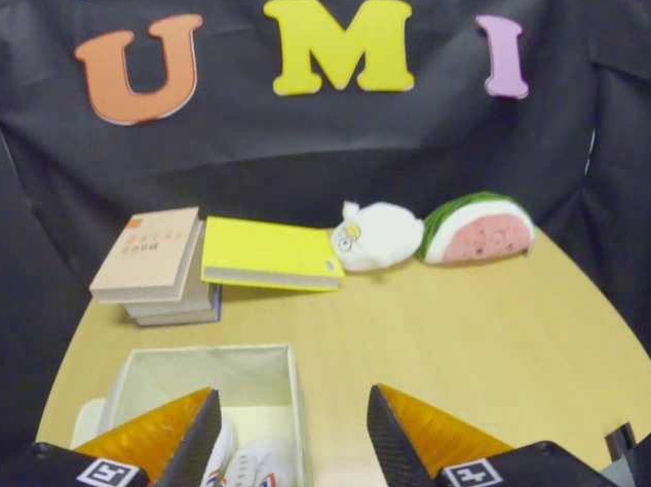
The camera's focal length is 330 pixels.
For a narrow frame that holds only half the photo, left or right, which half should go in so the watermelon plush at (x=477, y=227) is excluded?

left

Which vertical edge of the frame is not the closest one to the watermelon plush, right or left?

left

